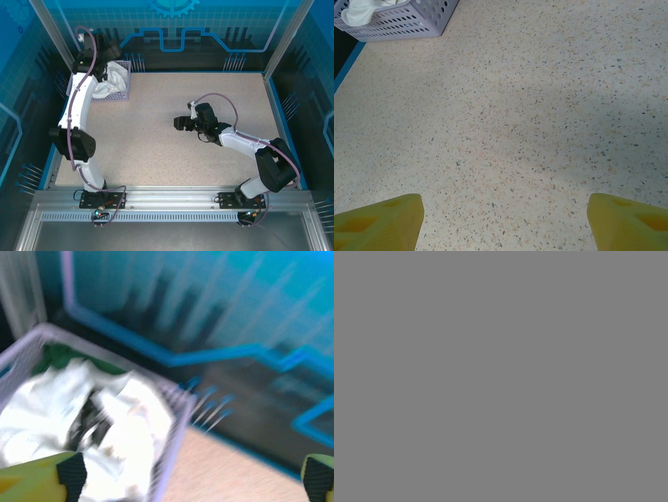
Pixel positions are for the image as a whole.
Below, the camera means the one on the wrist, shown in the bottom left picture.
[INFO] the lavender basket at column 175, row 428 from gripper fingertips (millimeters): 354
